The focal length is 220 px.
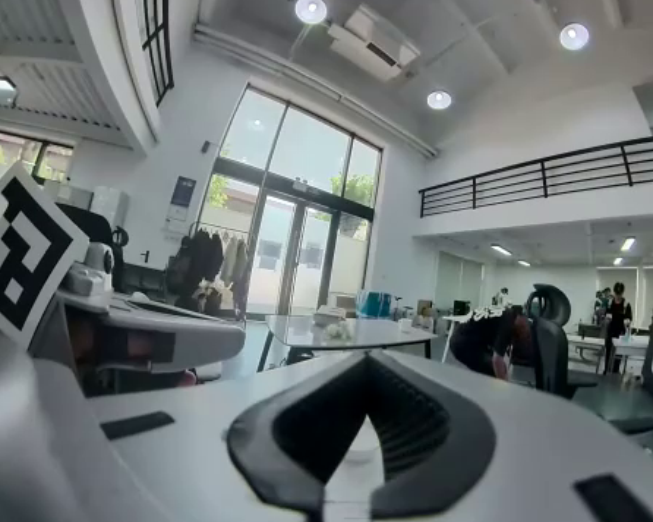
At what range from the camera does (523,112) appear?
115.26 inches

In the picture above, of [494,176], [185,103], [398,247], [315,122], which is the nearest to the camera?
[185,103]

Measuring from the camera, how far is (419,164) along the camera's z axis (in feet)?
18.133

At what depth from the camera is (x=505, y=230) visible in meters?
3.660

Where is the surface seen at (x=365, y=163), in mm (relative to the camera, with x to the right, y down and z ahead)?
(913, -2426, 5105)

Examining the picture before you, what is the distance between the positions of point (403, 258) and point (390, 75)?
4.212m

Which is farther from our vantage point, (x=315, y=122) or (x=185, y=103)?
(x=315, y=122)

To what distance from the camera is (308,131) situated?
443.3 centimetres

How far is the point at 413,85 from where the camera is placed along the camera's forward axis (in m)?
4.284

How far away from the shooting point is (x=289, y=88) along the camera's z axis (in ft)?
12.681

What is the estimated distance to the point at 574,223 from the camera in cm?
218.1

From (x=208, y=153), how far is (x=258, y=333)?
307.5cm

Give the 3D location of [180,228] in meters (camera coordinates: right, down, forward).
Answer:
(-2.298, -0.478, 3.241)

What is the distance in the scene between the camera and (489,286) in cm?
661.1

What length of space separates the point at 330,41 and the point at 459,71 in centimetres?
302.1

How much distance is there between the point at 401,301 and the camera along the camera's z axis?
5.275m

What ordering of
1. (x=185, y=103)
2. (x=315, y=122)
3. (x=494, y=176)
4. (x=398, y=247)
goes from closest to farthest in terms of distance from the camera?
(x=185, y=103) < (x=494, y=176) < (x=315, y=122) < (x=398, y=247)

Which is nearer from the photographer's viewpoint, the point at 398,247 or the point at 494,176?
the point at 494,176

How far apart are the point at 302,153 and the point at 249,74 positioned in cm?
194.3

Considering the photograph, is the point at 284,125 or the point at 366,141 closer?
the point at 284,125

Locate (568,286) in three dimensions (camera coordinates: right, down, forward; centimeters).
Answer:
(718.2, 95.1, 423.2)

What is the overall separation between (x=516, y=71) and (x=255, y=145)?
617.7 cm

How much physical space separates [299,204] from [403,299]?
3.398 metres
